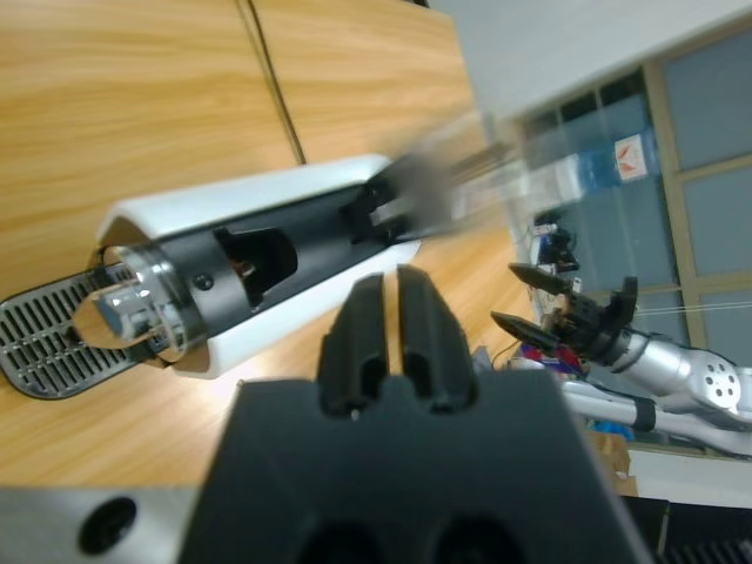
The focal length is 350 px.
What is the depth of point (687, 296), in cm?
211.5
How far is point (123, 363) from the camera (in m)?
0.287
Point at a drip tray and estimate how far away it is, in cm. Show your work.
Pixel: (48, 364)
Opposite edges: (52, 284), (86, 387)
Size in the image = sqrt((86 - 52)^2 + (387 - 284)^2) = 108 px
Real size ≈ 8.3 cm
Depth = focal length * real size / size in the image = 350 * 8.3 / 108 = 26.9 cm
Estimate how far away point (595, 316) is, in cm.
38.5
